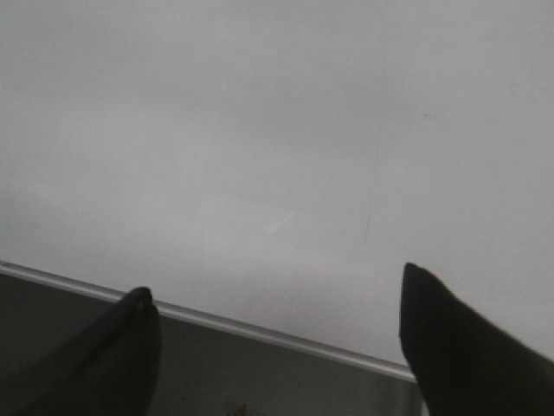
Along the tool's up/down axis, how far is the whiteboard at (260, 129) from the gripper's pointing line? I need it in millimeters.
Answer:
9 up
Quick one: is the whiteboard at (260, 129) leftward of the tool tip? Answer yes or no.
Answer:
Yes.
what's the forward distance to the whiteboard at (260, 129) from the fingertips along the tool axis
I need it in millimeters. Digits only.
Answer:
214
